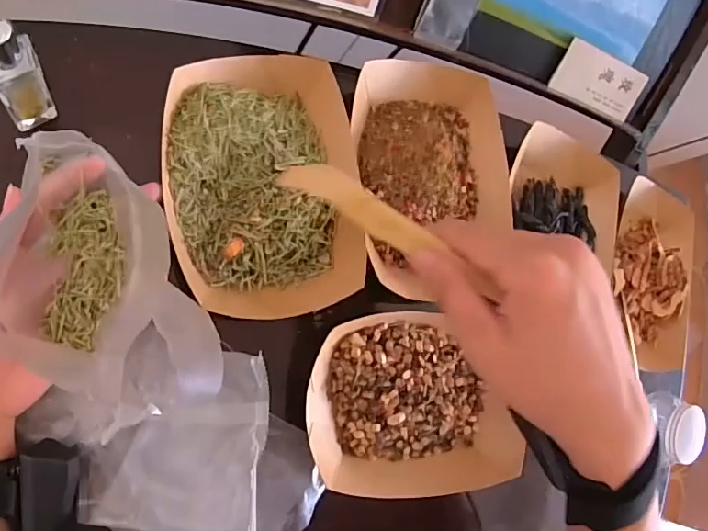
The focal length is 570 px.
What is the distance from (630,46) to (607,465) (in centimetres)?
39.8

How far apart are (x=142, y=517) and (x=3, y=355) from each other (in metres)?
0.136

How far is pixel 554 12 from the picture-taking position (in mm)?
424

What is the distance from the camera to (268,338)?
0.397m

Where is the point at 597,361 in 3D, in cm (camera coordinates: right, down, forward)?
(10.8, 3.8, 22.9)

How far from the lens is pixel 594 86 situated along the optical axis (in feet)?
1.562

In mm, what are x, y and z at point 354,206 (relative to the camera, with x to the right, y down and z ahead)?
(0, -32, 304)

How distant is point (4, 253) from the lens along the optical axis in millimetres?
228

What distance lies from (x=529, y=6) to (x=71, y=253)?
0.390 metres

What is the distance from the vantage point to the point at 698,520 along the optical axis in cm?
139.7

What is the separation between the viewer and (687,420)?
0.433 m

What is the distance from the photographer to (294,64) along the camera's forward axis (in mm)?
365

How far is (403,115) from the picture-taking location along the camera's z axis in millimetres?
408

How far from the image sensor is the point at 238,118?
34.9 centimetres

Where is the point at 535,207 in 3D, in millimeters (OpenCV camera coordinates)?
(146, -50, 439)

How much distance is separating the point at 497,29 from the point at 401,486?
0.362 meters
